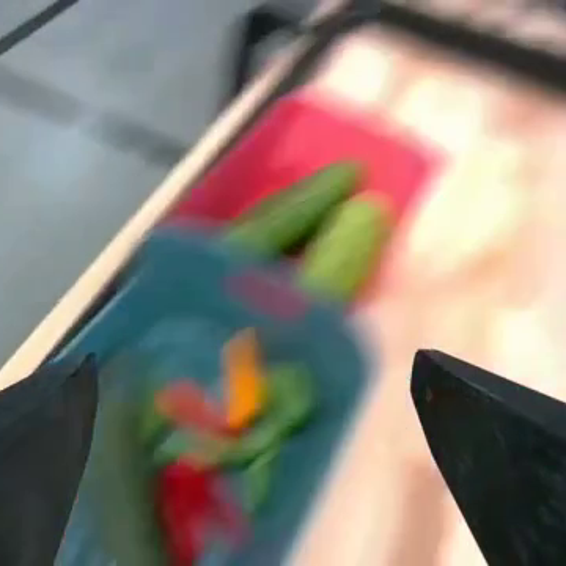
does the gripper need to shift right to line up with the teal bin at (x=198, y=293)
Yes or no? no
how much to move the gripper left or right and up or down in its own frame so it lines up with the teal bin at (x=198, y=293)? 1.8 cm to the left; 5.5 cm down
